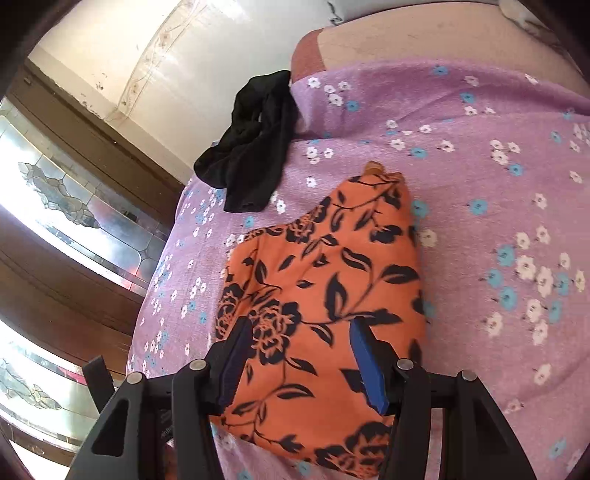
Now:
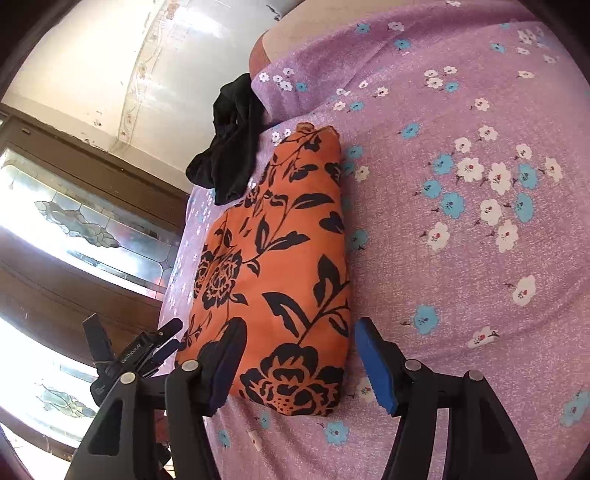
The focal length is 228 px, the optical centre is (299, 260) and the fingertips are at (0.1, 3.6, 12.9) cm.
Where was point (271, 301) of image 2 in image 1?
[353, 379]
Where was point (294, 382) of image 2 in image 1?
[379, 455]
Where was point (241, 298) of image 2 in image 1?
[306, 365]
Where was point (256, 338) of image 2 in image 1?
[332, 413]
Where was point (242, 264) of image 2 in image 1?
[301, 324]
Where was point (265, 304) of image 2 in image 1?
[344, 380]
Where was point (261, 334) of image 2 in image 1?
[340, 411]
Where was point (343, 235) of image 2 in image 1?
[424, 315]
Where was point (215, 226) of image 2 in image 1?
[242, 252]
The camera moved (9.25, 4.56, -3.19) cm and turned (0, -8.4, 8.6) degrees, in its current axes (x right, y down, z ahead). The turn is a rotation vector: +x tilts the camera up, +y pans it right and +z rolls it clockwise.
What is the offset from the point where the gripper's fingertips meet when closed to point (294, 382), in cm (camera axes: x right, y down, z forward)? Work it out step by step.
In image 1: (379, 455)
Lens distortion: too large to triangulate
Depth by eye ≈ 12.7 cm
Right of the camera ≈ -0.3 cm
Down from the camera ≈ 7.6 cm
Offset = (right, down, depth) - fingertips = (-0.3, 7.6, 12.7) - (0.1, 3.6, 12.9) = (-0.4, 4.0, -0.2) cm
Between the fingers? no
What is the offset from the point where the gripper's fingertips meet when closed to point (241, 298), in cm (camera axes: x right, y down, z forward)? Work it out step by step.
In image 1: (306, 365)
Lens distortion: small
With the camera's turn undone = (306, 365) rotated by (0, 8.4, -8.6) degrees = (356, 362)
Disparity in x = 356 - 241 = 115 px
Pixels from centre = 356 - 299 = 57 px
Depth = (focal length × move right - pixels from centre × move ahead) / disparity = (228 × 9.25 - 57 × (-3.19)) / 115 = (2109 - (-181.83)) / 115 = 2290.83 / 115 = 19.9 cm
Right of the camera ≈ -5.2 cm
Down from the camera ≈ 3.4 cm
Offset = (right, down, depth) - fingertips = (-5.2, 3.4, 19.9) - (0.1, 3.6, 12.9) = (-5.3, -0.2, 7.0) cm
Between the fingers? no
